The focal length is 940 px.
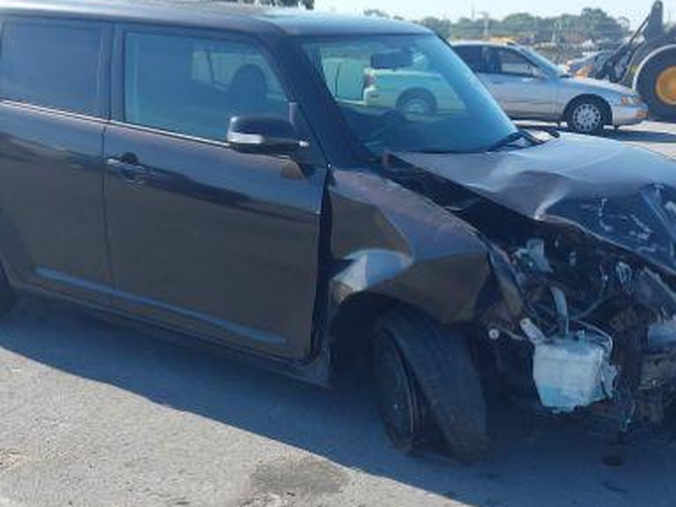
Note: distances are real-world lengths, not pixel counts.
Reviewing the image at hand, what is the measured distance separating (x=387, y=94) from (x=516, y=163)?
0.78 m

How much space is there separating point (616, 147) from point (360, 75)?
1.45 metres

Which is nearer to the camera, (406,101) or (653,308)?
(653,308)

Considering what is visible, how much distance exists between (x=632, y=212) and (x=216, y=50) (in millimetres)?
2102

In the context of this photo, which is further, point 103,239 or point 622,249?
point 103,239

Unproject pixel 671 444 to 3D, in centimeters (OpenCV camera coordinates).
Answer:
(151, 86, 428)

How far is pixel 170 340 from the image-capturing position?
4861 mm

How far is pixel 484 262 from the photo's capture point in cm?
372

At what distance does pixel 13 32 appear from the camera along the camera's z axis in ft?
17.6

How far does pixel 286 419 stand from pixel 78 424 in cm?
100

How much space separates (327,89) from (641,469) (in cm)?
223

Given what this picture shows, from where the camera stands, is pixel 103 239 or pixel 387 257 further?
pixel 103 239

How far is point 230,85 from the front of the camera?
460cm

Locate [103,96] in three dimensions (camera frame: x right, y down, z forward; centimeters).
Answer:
(-123, -82, 494)

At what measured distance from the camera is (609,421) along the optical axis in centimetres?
394

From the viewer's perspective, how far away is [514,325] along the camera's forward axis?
379cm

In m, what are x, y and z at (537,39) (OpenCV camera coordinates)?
(10.90, -11.67, 52.45)

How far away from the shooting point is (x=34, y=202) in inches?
204

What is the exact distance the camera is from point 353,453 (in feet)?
13.9

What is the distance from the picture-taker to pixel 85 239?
16.4 ft

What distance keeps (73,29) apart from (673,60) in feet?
56.1
